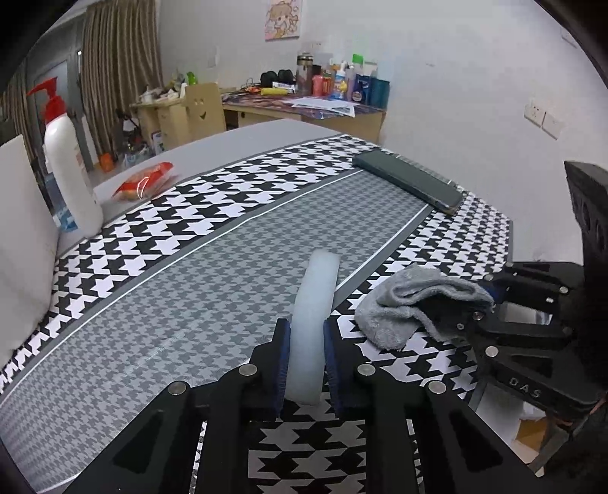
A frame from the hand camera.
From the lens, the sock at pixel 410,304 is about 13.7 centimeters away.
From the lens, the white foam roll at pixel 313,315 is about 13.1 centimeters away.
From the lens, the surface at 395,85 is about 75.7 centimeters away.
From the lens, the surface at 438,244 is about 20.7 centimeters away.
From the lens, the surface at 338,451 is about 9.1 centimeters away.
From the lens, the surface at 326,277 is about 15.3 centimeters away.
